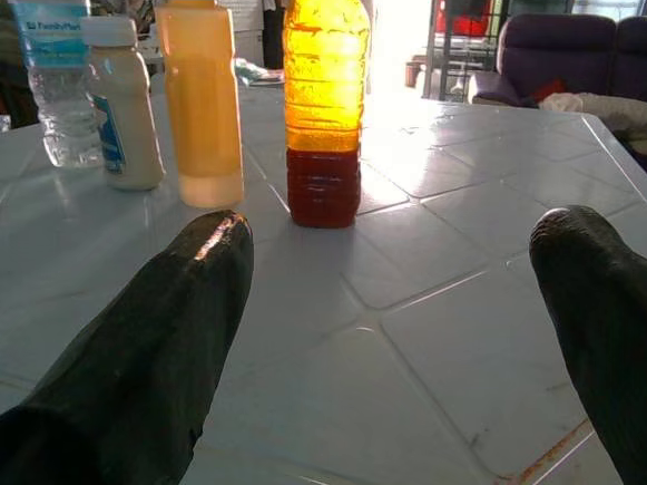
Question: Set the gripper width for the white cap at pixel <100, 30>: how wide is it? Report lengths in m. Tell me briefly.
Answer: Something like 0.021 m.

Question: What distance separates the white cap at pixel <100, 30> from the camera? Report lengths in m. Tell me briefly.
Answer: Approximately 0.342 m.

Question: distance camera the orange juice bottle at pixel <325, 38>
Report lengths in m. Tell me briefly.
Answer: Maybe 0.297 m.

